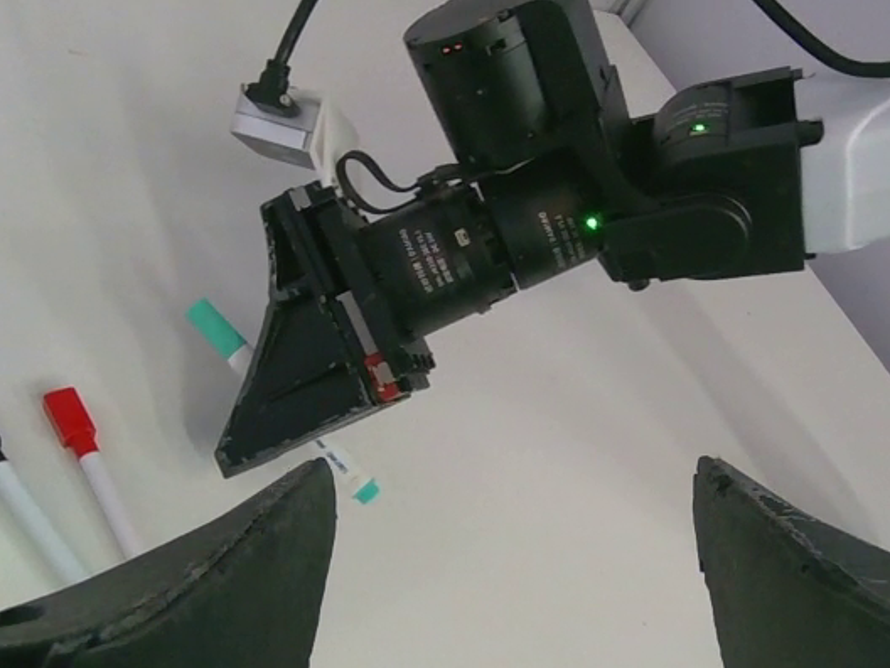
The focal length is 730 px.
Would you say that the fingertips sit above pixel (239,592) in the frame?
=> yes
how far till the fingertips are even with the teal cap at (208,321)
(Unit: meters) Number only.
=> 0.18
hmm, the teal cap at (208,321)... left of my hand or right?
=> left
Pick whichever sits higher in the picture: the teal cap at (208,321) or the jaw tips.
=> the teal cap at (208,321)
